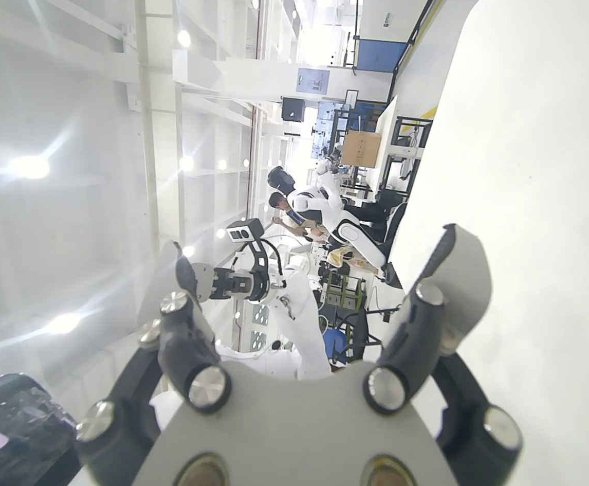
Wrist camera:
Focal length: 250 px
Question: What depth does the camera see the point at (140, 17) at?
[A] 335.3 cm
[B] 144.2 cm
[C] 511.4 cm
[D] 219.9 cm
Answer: A

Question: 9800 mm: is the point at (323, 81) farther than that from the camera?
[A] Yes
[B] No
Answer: B

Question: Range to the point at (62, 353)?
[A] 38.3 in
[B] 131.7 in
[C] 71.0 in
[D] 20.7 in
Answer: B

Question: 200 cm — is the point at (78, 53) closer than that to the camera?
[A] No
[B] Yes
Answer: A

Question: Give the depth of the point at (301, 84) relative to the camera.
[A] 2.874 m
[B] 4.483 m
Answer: B

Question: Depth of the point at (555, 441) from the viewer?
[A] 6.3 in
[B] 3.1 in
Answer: A

